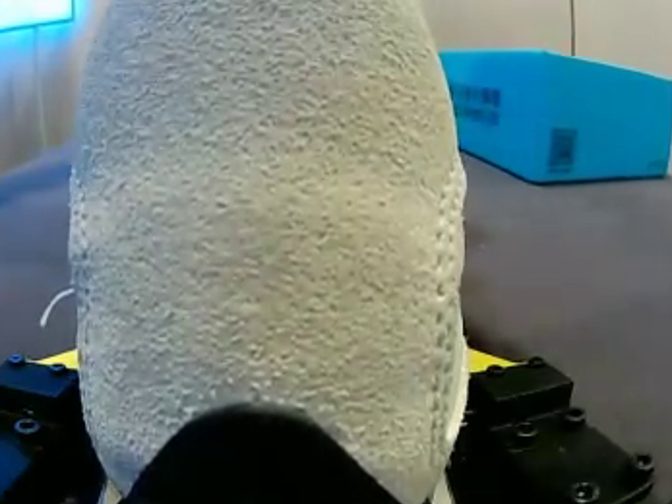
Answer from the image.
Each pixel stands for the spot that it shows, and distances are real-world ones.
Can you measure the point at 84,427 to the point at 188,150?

6.4 centimeters

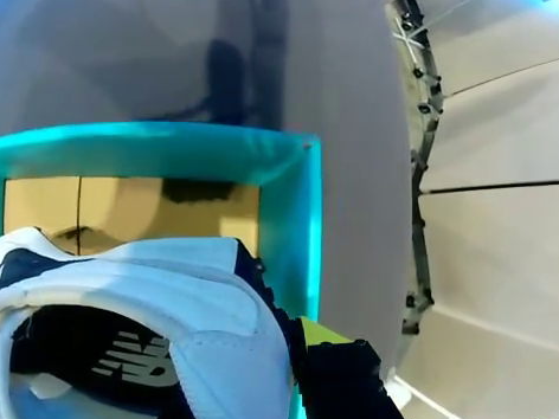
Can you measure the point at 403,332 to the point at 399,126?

133.1 centimeters

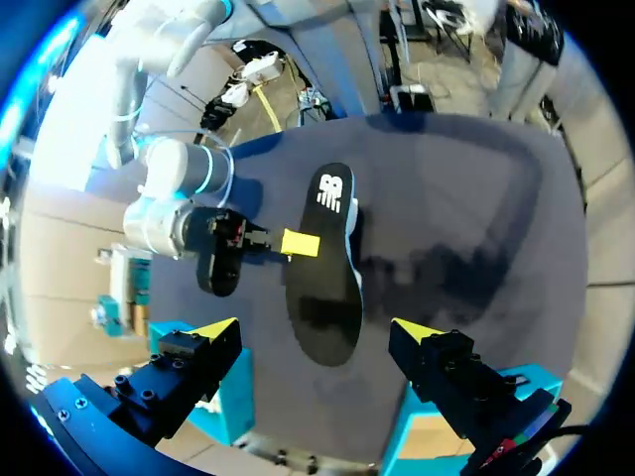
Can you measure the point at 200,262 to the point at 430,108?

117.7 centimeters

